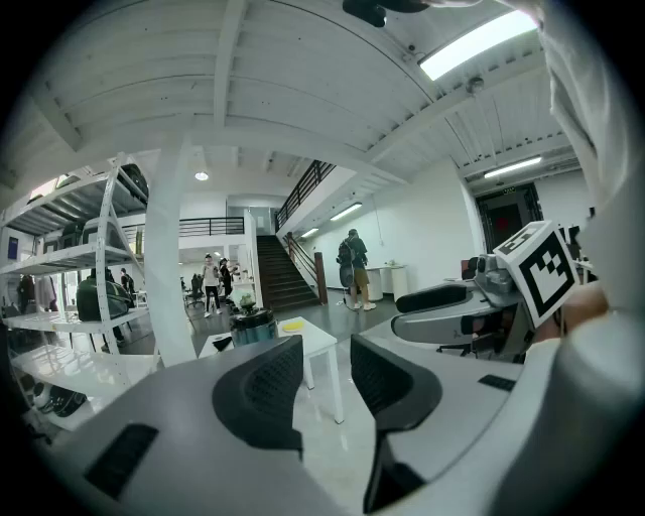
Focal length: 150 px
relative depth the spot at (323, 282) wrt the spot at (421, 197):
1.1 metres
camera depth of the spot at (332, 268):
5.5 metres
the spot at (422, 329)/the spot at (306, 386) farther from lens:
the spot at (306, 386)
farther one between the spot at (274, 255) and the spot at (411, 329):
the spot at (274, 255)
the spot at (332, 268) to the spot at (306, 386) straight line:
4.3 metres
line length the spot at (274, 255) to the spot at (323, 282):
2.6 metres
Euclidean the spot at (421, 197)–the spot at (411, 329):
3.3 metres
